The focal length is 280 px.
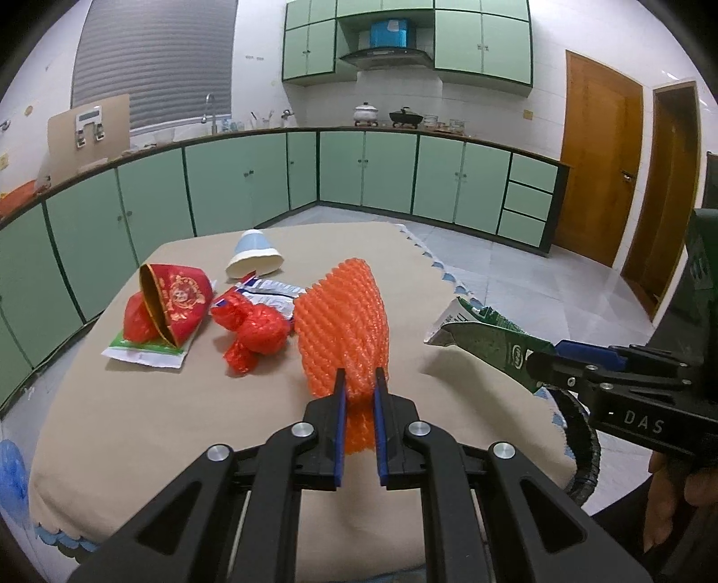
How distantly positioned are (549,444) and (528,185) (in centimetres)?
203.8

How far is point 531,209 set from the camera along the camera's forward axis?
1.671 metres

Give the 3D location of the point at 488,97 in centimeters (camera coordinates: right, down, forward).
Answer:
(115.1, -184.0, 171.1)

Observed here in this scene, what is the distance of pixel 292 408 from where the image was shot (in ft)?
0.693

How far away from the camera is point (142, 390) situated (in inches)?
7.89

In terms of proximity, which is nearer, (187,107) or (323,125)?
(187,107)

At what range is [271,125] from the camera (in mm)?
2177

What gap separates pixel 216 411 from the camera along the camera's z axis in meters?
0.198

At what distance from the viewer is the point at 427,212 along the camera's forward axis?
6.881 ft

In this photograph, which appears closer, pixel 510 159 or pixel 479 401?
pixel 479 401

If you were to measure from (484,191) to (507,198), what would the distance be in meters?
0.188

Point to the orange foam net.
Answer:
[343,314]

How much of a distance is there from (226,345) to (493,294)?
134.0 centimetres

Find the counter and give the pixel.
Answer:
(135, 426)

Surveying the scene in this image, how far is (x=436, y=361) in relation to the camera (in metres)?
0.260

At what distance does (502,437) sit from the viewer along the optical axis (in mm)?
189

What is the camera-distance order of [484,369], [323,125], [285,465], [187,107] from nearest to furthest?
[285,465]
[484,369]
[187,107]
[323,125]

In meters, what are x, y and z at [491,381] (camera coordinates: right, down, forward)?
(0.128, 0.074, 0.237)

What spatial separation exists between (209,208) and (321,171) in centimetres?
121.5
